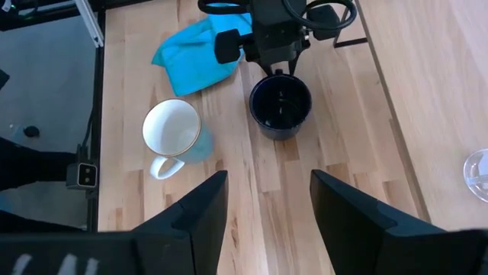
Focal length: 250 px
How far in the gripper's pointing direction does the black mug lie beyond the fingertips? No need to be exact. about 37 centimetres
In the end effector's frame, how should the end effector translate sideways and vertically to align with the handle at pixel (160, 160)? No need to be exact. left: 15 centimetres / down: 12 centimetres
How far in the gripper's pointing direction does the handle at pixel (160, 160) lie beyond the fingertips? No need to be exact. about 26 centimetres
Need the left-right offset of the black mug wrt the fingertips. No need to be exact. right: 5 centimetres
